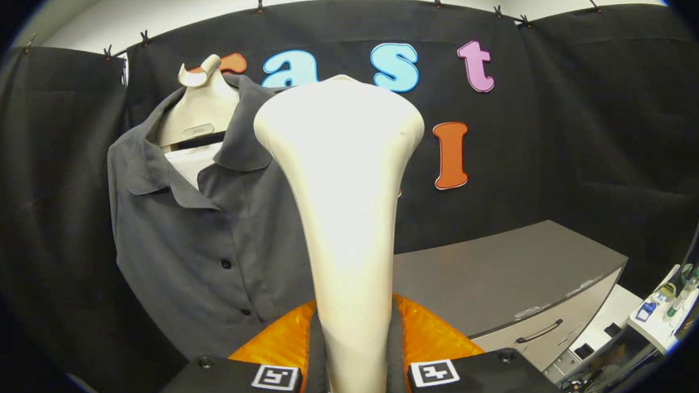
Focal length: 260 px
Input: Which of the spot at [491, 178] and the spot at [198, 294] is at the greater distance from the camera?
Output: The spot at [491, 178]
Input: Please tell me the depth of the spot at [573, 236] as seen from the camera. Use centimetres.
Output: 50.6cm
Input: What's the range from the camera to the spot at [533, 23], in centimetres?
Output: 96.9cm
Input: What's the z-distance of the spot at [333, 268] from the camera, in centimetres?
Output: 10.7cm
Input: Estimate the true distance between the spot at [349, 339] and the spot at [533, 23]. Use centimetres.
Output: 193.8cm
